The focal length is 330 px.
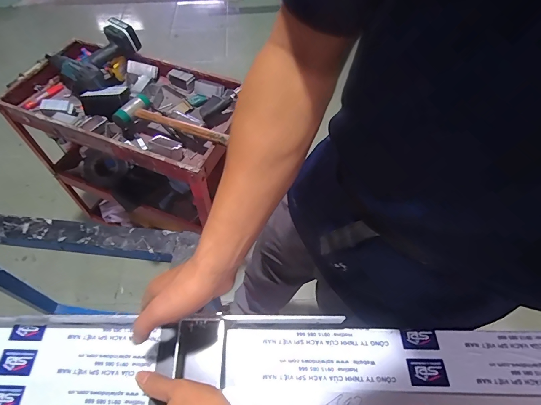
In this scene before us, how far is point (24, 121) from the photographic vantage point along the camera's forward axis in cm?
87.6

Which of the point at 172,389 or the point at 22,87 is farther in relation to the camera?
the point at 22,87

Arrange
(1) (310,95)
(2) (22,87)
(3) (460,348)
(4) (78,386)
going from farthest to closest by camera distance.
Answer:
(2) (22,87) → (3) (460,348) → (4) (78,386) → (1) (310,95)

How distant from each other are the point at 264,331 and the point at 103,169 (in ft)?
3.073

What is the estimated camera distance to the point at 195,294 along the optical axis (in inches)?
13.27

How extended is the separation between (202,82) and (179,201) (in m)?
0.387

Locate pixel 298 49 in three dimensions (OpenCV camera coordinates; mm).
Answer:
(24, -137, 300)

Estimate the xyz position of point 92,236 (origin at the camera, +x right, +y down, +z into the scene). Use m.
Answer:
(-0.303, 0.057, 0.541)

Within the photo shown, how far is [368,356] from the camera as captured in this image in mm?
411

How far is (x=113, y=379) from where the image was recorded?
0.381 meters

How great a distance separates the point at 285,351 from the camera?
410mm

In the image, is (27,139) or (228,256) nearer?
(228,256)

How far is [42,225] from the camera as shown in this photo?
0.550m

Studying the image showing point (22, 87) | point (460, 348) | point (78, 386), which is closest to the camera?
point (78, 386)

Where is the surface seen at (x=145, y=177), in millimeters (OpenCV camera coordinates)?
(-449, -89, 1153)

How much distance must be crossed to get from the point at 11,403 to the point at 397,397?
1.474 ft

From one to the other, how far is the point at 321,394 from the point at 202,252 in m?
0.219

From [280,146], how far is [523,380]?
396 millimetres

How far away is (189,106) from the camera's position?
37.43 inches

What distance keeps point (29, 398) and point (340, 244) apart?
40.6cm

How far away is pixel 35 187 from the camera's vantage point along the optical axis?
1.558m

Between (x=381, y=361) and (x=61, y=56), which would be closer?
(x=381, y=361)

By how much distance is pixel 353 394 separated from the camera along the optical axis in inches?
15.18
